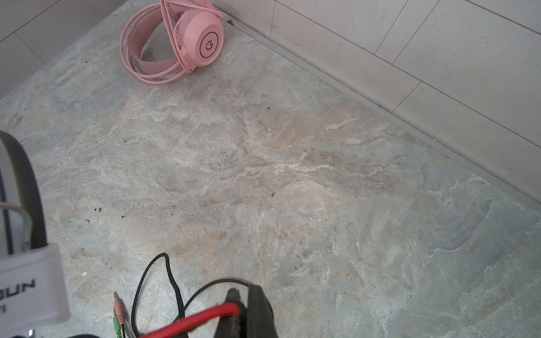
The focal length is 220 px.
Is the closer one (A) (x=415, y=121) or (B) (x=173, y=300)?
(B) (x=173, y=300)

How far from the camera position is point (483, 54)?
37.5 centimetres

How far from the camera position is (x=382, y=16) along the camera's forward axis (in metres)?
0.410

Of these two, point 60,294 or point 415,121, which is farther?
point 415,121

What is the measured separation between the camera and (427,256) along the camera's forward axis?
0.413 meters

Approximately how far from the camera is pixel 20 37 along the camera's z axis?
1.469ft

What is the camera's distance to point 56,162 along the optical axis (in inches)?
15.35

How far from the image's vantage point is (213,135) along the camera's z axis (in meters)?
0.446

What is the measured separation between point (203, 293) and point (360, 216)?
0.302m

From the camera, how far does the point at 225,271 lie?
364 mm

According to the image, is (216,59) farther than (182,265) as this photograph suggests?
Yes

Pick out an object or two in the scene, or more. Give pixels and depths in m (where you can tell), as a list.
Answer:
- cable (180, 326)
- pink headset (193, 35): 0.418 m
- wall (385, 30): 0.422 m
- table (282, 166): 0.439 m

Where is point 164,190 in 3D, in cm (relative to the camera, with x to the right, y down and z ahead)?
(-20.2, 3.8, 39.7)

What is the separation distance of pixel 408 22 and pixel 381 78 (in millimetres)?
107

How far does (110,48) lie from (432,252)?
2.549 ft

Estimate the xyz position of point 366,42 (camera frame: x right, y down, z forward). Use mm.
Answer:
(179, -226, 456)

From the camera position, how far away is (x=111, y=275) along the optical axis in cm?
33.9

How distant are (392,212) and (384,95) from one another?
0.237 meters
